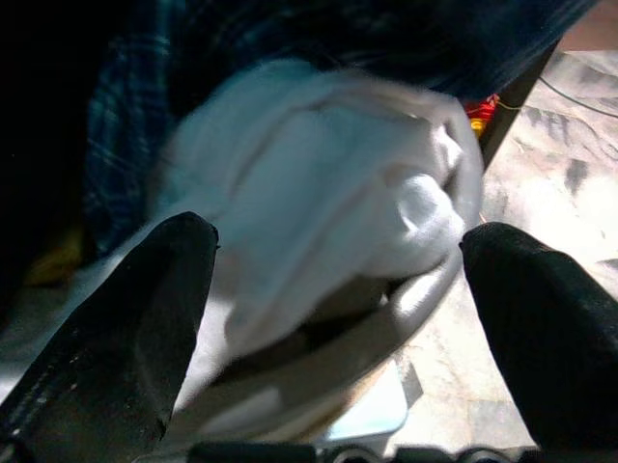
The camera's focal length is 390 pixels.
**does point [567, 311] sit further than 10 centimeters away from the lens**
No.

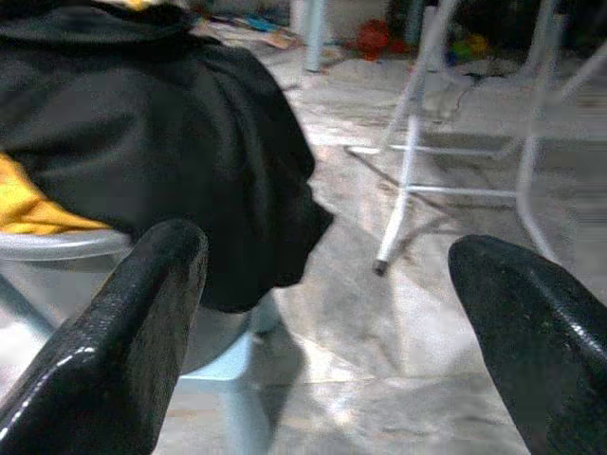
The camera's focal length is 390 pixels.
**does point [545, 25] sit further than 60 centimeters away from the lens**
Yes.

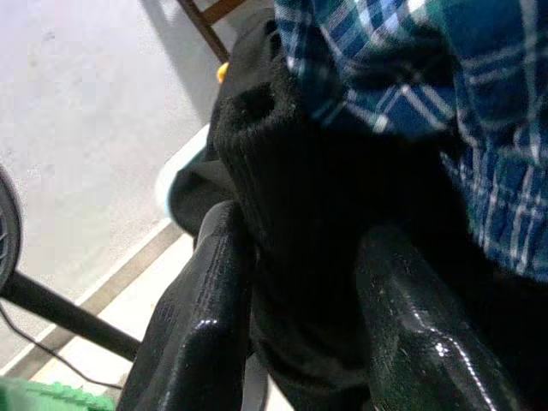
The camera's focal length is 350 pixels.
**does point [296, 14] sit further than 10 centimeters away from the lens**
No.

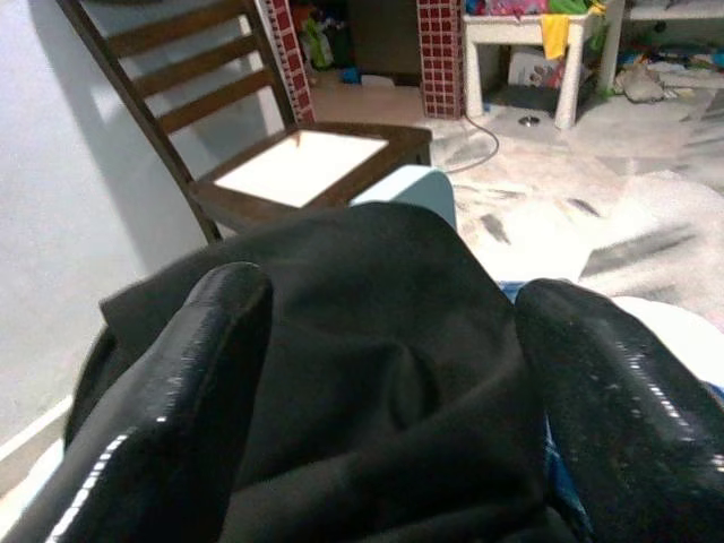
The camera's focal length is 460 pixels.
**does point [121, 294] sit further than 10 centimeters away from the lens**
Yes.

